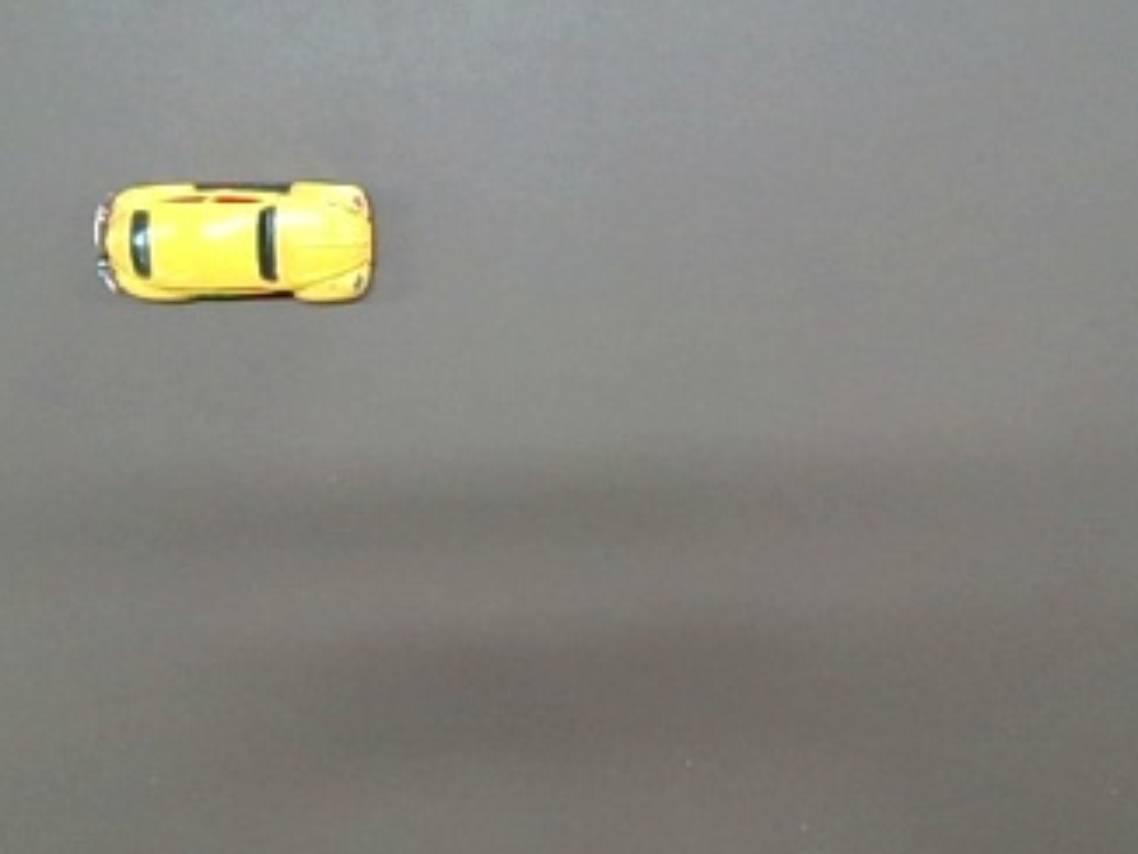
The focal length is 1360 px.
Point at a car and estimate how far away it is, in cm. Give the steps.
Pixel: (236, 239)
Endpoints: (96, 243), (372, 243)
Size in the image = 372 - 96 = 276 px
Actual size ~ 10.9 cm
Distance from the camera = focal length * actual size / size in the image = 1360 * 10.9 / 276 = 53.7 cm
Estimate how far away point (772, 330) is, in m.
0.571
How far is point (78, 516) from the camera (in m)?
0.577
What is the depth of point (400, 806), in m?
0.602
